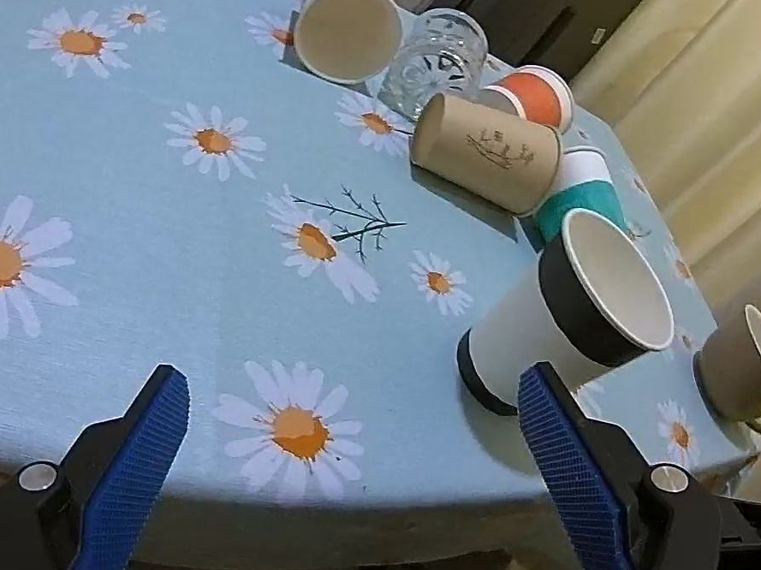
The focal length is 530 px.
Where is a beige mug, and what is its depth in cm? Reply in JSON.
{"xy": [499, 155], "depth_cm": 32.6}
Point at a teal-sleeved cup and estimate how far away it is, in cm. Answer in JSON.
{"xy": [585, 186], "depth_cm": 34.2}
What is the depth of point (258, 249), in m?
0.239
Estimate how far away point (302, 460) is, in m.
0.184
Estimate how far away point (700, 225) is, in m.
0.971
